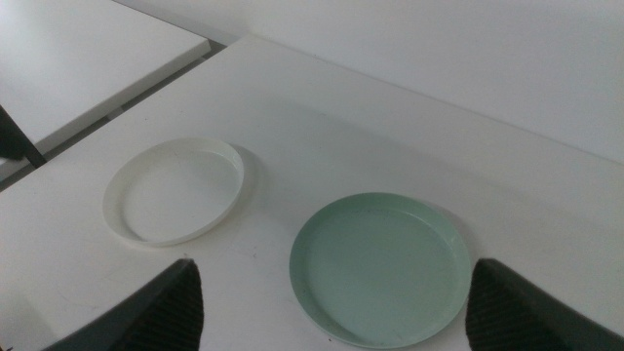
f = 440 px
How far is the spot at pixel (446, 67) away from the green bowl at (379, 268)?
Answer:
Approx. 31.2 cm
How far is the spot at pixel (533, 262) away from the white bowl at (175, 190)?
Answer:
Approx. 44.2 cm
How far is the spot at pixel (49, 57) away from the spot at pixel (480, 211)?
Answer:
Approx. 86.7 cm
